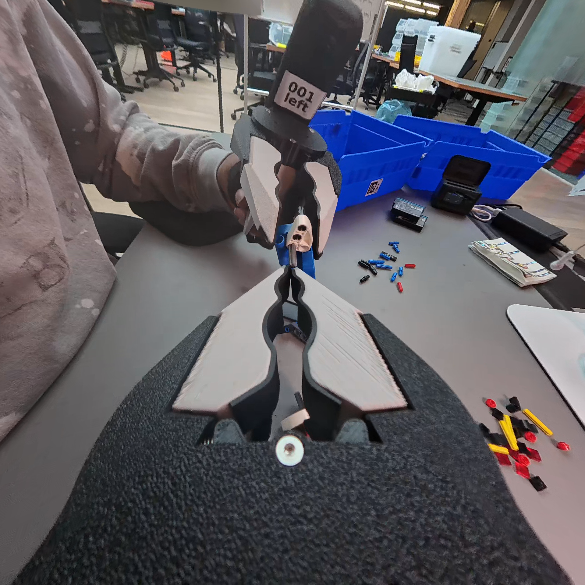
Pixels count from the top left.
<question>How far is the folded booklet at 512,262 from where the picture was taken? Measure in centimeters.</question>
<answer>39.1 centimeters</answer>
<question>distance camera pixel 219,567
Measure in centimeters.</question>
<answer>3.8 centimeters</answer>
<question>How far from the camera would you say the white tray at 554,342 is? Measure in centimeters.</question>
<answer>29.4 centimeters</answer>
<question>Looking at this photo, what's the depth of pixel 94,23? Measure in centimeters.</question>
<answer>231.0 centimeters</answer>
<question>How far off is pixel 233,329 from whoever took this picture? Measure in centimeters.</question>
<answer>8.9 centimeters</answer>
<question>What's the distance from my viewpoint to pixel 308,164? Measure in centimeters.</question>
<answer>20.4 centimeters</answer>
<question>hey which is further back, pixel 206,236 or pixel 520,179</question>
<answer>pixel 520,179</answer>
<question>What's the length of the vector from the white tray at 554,342 to pixel 308,164? Measure in centimeters.</question>
<answer>35.4 centimeters</answer>
